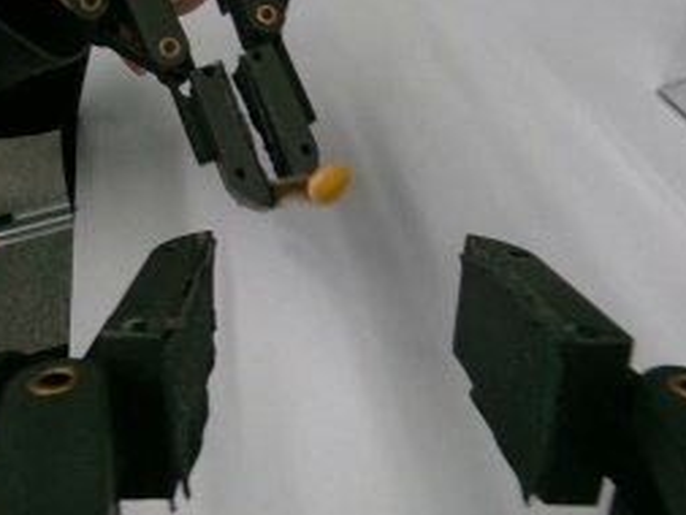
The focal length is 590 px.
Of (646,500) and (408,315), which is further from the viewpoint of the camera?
(408,315)

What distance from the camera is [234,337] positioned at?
251 mm

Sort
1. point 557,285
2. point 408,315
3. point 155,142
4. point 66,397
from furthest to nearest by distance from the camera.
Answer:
point 155,142, point 408,315, point 557,285, point 66,397

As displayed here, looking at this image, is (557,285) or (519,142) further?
(519,142)

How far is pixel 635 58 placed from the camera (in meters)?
0.34

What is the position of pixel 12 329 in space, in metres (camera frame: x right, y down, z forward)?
(-0.622, 0.136, 1.051)

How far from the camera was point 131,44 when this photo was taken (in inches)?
5.89

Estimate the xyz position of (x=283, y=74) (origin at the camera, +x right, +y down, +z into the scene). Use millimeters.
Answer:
(-16, -48, 153)

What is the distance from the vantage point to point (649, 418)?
0.218 feet

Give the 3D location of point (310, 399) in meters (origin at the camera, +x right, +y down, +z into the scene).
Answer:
(-0.013, 0.055, 0.232)

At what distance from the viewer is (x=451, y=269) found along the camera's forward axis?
0.26 meters

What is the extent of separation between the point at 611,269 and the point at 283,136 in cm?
16.7

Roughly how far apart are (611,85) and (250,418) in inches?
9.97

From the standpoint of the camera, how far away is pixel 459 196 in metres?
0.29

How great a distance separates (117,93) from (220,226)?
14.5cm

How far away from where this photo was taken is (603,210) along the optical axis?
0.901ft

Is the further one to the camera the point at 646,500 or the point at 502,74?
the point at 502,74

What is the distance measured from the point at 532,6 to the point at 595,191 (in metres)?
0.16

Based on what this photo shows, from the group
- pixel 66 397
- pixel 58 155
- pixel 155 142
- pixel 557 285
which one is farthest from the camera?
pixel 58 155

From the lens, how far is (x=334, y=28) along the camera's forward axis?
1.264 feet

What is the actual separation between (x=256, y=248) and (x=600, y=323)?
21.9cm

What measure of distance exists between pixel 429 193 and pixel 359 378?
102 millimetres

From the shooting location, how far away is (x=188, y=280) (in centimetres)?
8.4
